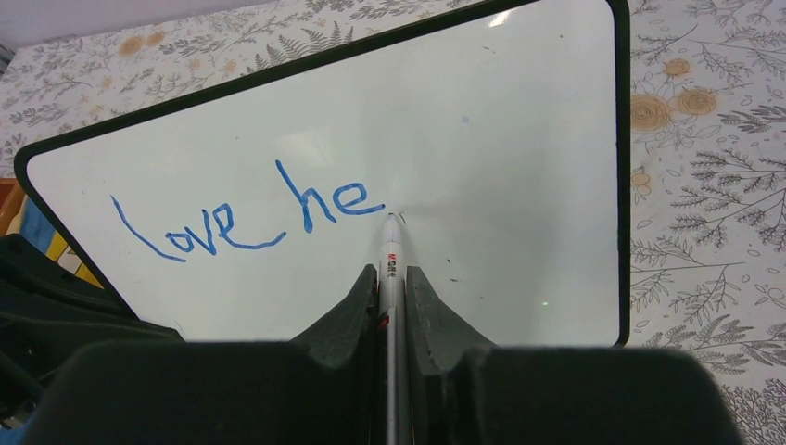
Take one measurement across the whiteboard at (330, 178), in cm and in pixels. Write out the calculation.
Real span ≈ 29.5 cm
Edge pixels: (34, 187), (617, 171)
Span in pixels = √((617 - 34)² + (187 - 171)²) = 583 px
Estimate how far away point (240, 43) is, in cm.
50.5
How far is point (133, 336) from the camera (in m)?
0.250
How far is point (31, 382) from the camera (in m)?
0.241
